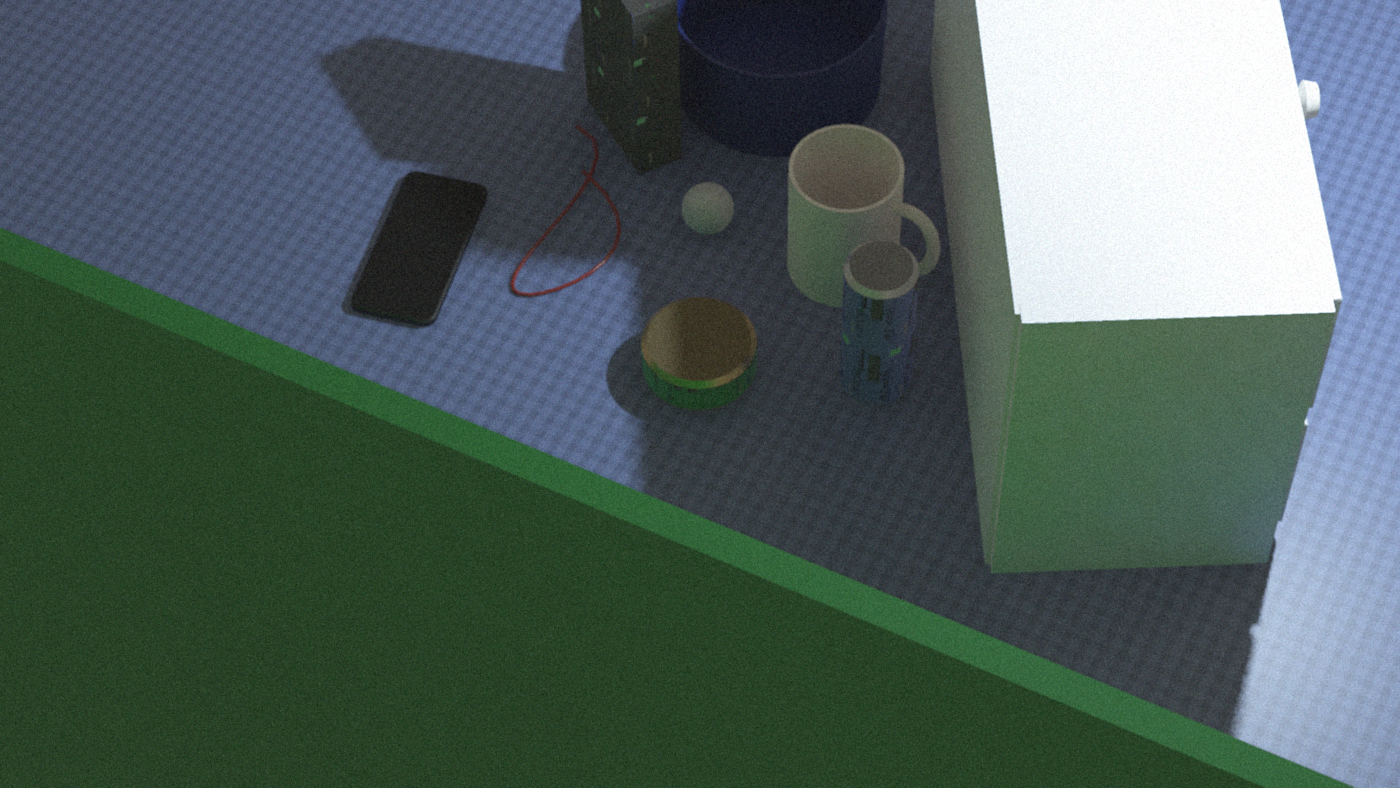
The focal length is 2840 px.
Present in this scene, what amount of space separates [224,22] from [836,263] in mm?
578

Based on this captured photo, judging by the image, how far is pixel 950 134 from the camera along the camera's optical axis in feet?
7.02

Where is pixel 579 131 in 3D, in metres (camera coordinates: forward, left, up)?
(2.253, 0.095, 0.208)

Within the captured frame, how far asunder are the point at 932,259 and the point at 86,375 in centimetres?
67.8

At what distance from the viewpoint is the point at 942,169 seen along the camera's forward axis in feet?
7.26

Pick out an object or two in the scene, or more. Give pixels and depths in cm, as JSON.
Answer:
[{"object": "mug", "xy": [845, 183], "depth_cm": 215.4}, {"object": "can", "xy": [699, 353], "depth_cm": 207.8}]

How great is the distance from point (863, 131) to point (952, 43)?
92 mm

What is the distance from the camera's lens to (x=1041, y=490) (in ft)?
6.30

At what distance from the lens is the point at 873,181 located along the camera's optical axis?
2141mm

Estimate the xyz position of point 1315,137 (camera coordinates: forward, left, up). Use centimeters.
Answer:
(223.7, -48.4, 20.2)

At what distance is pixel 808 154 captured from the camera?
2111 mm

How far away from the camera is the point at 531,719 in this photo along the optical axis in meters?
1.77

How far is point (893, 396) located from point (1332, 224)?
0.38 metres

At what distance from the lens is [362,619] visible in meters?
1.77

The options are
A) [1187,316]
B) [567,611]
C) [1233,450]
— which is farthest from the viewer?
[1233,450]

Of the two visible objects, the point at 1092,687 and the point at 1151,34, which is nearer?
the point at 1092,687

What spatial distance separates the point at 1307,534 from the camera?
6.625ft

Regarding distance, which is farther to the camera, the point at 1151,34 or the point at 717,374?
the point at 717,374
